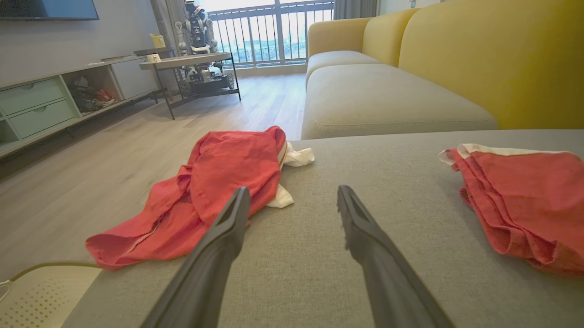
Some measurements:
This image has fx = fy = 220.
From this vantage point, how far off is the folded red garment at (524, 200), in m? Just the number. 0.201
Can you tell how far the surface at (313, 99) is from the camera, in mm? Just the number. 858
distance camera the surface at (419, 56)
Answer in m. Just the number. 1.087
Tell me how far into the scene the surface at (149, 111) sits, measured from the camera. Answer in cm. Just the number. 212.9
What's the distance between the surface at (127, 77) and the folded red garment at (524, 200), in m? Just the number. 2.528
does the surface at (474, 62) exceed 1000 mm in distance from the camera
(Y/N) N
